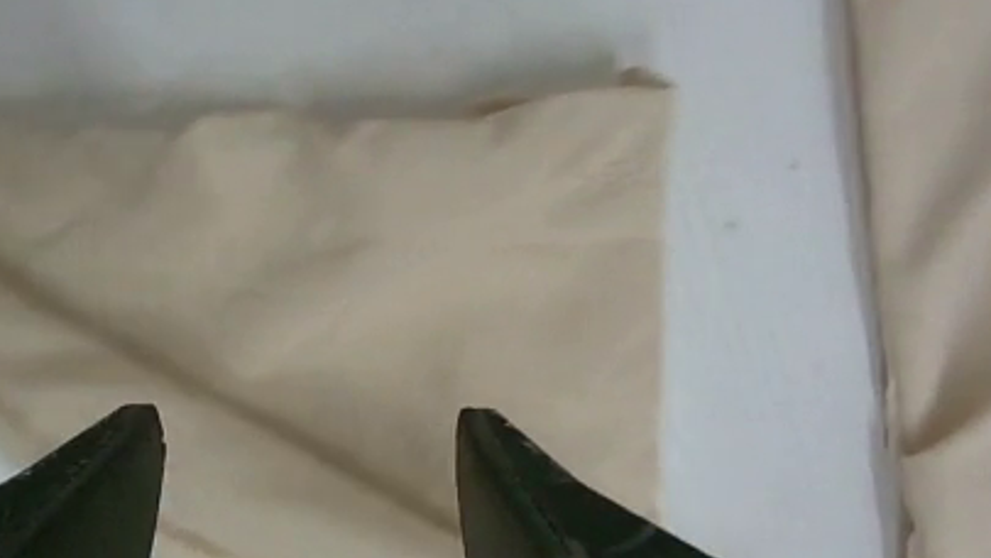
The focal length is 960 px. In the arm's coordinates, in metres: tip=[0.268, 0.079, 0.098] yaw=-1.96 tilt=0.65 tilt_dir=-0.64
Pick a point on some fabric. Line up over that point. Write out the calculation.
Fabric: pixel (311, 287)
Going straight down, the gripper lands at: (266, 295)
Gap right in the picture ≈ 0.011 m
Gap up in the picture ≈ 0.001 m
Picture right, in the arm's axes = (cos(yaw), sin(yaw)) = (cos(-1.96), sin(-1.96)) = (-0.379, -0.925)
Picture up, in the arm's axes = (-sin(yaw), cos(yaw)) = (0.925, -0.379)
Move = gap right × picture right + gap up × picture up = 0.011 × (-0.379, -0.925) + 0.001 × (0.925, -0.379) = (-0.003, -0.011) m
Target = tip + move = (0.268, 0.079) + (-0.003, -0.011) = (0.265, 0.068) m
Distance to move = √((-0.003)² + (-0.011)²) = 0.011 m
Lined up already (within 0.02 m)? 0.011 < 0.02, so yes
